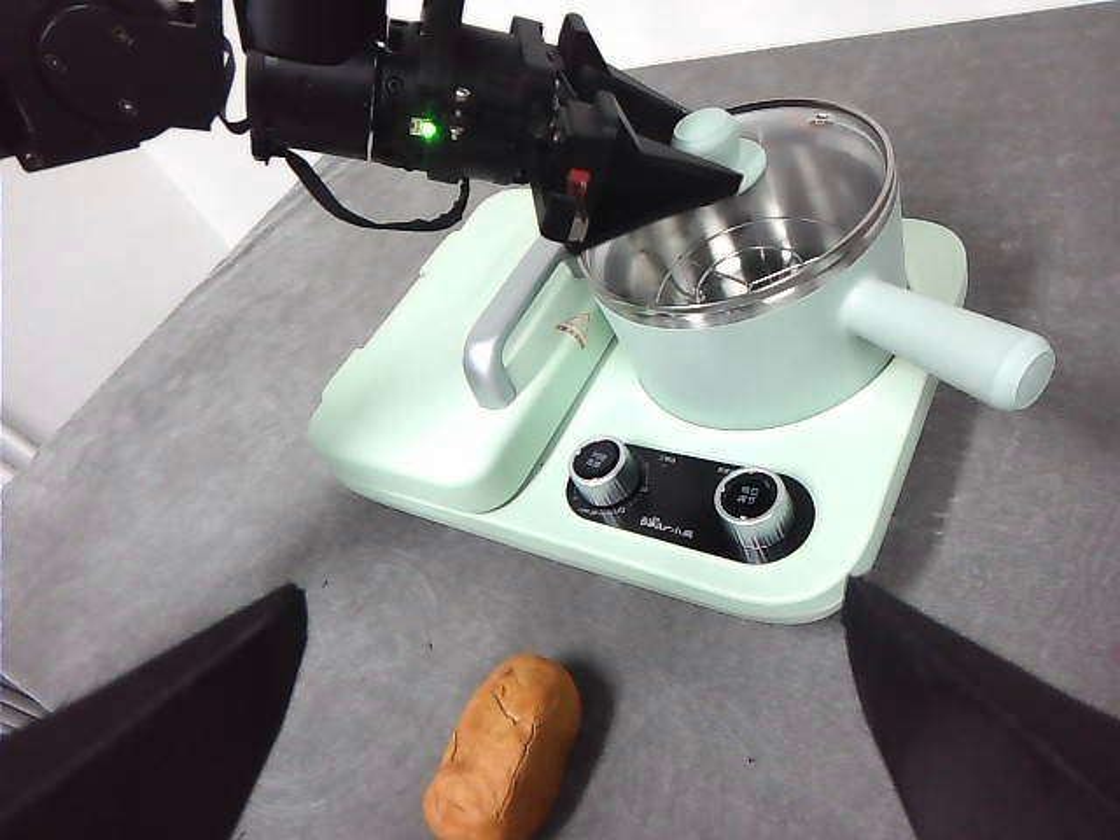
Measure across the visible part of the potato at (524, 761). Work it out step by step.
Real span ≈ 5.6 cm
Edges: (455, 730), (562, 779)
Apparent span = √((562 − 455)² + (779 − 730)²) = 118 px
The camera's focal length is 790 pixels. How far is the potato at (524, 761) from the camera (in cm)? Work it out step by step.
Distance = focal length × real span / apparent span = 790 × 5.6 / 118 = 37.5 cm
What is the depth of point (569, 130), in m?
0.32
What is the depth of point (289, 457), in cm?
64.5
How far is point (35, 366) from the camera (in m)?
1.44
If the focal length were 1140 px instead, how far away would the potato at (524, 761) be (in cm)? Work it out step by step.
Distance = focal length × real span / apparent span = 1140 × 5.6 / 118 = 54.1 cm
